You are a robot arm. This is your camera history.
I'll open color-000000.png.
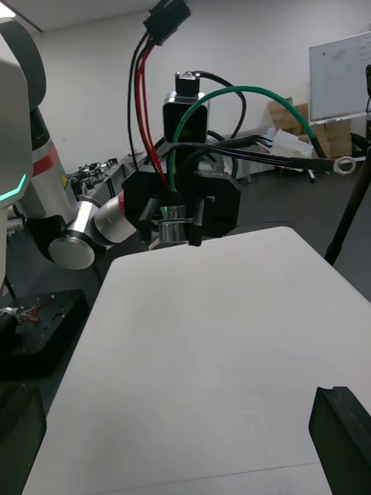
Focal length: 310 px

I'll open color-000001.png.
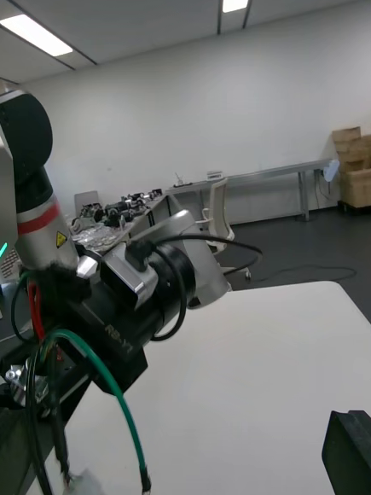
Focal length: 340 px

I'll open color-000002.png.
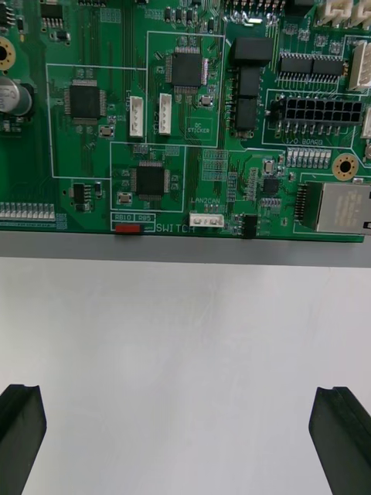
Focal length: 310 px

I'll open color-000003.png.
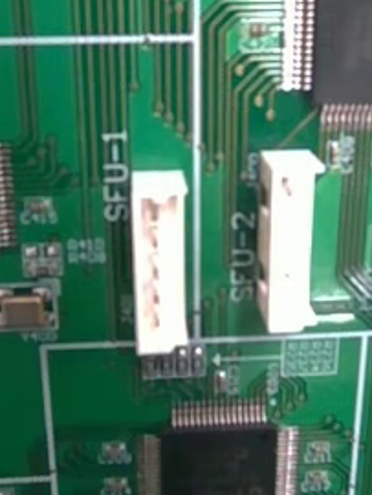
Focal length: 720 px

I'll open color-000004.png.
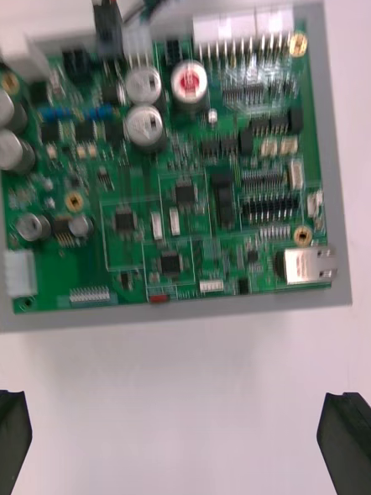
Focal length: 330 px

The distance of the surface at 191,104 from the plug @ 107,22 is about 0.06 m.
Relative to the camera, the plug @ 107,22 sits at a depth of 0.16 m.
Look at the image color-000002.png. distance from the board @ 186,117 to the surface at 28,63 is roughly 0.05 m
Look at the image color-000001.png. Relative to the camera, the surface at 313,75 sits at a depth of 4.53 m.
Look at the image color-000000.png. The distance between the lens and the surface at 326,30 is 4.31 m.
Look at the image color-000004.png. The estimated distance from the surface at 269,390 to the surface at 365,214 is 0.19 m.
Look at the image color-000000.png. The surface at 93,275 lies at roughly 2.87 m from the camera.
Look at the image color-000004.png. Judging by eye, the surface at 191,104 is 0.16 m from the camera.
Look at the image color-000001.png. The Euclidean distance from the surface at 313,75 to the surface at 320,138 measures 0.82 m.
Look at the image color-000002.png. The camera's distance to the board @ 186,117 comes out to 0.10 m.
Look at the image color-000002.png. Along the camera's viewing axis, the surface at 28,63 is 0.10 m out.
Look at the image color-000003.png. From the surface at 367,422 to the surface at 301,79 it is 0.03 m.
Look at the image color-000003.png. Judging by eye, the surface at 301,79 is 0.05 m from the camera.
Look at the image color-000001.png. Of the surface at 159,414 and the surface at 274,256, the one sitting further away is the surface at 274,256.
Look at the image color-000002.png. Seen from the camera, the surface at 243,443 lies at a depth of 0.31 m.
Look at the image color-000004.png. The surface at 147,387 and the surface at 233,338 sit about 0.10 m from each other.
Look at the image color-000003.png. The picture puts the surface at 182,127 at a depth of 0.05 m.
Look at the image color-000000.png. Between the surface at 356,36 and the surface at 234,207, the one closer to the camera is the surface at 234,207.
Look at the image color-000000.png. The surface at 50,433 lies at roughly 0.56 m from the camera.
